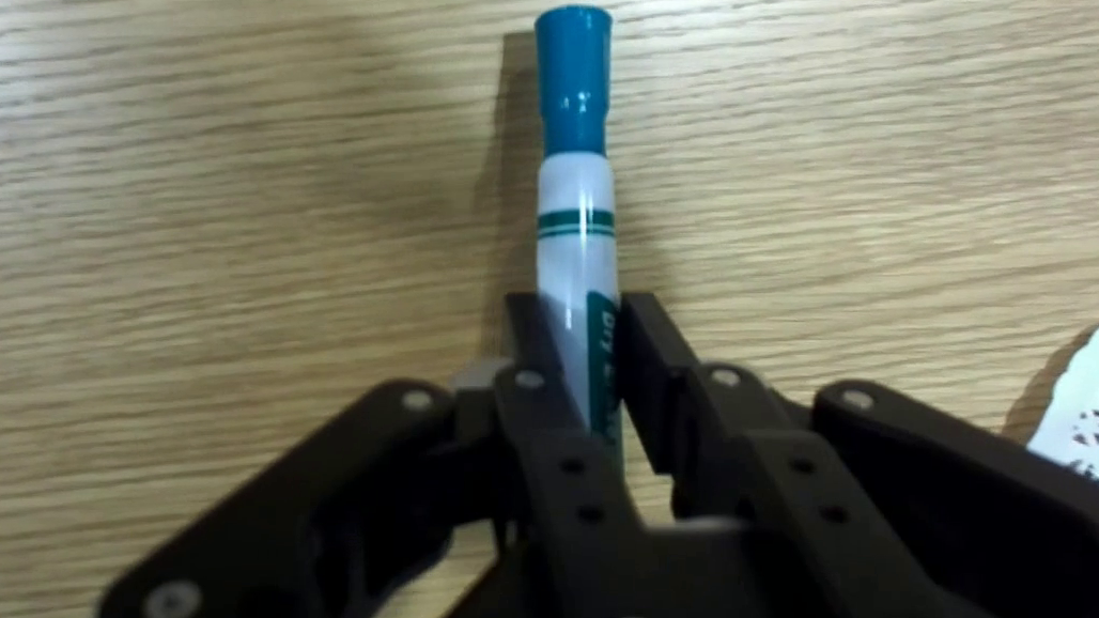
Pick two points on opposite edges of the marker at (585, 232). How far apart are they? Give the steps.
Real span ≈ 1.7 cm
Opposite edges: (537, 234), (613, 231)
Span in pixels = sqrt((613 - 537)^2 + (234 - 231)^2) = 76 px
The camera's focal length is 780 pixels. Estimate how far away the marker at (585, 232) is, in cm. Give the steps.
Depth = focal length * real span / span in pixels = 780 * 1.7 / 76 = 17.4 cm
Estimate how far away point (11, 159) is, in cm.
20.4
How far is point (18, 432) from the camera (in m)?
0.220
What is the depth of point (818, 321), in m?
0.220
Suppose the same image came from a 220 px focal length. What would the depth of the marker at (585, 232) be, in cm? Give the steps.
Depth = focal length * real span / span in pixels = 220 * 1.7 / 76 = 4.9 cm
